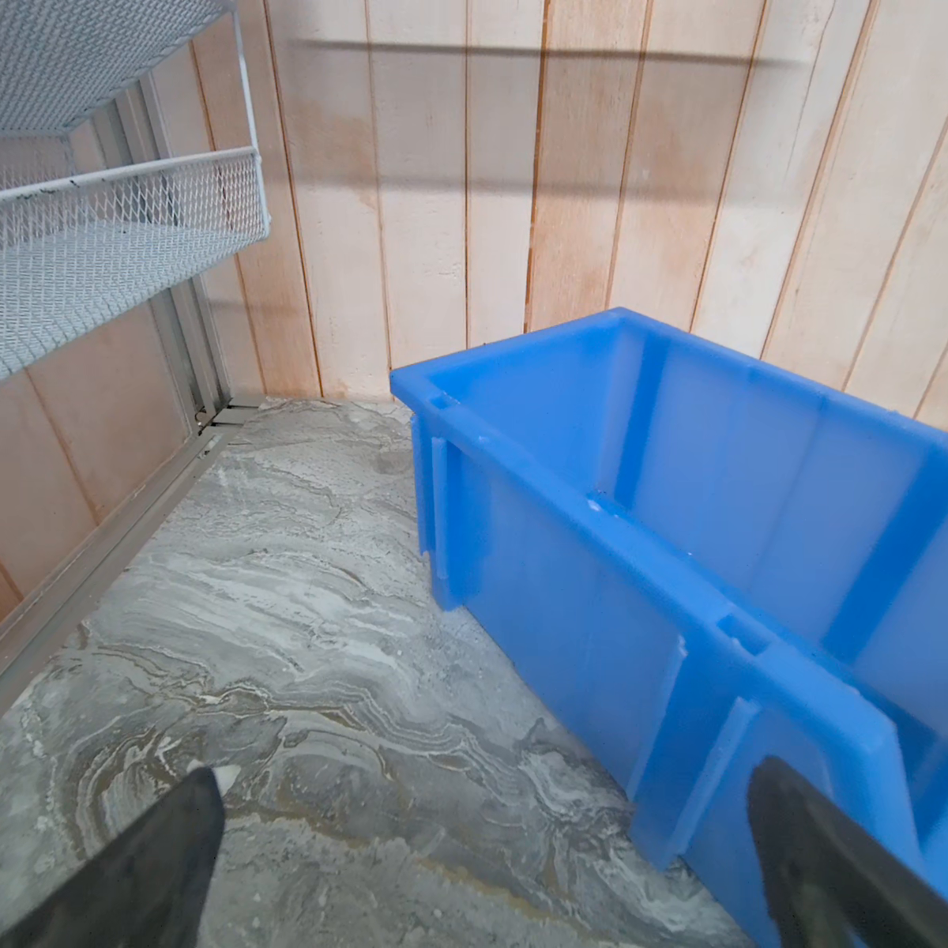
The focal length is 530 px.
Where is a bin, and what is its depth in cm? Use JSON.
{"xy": [750, 567], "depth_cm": 28.3}
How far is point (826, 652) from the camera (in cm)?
26.1
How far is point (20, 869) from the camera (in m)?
0.185
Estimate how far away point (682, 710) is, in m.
0.150
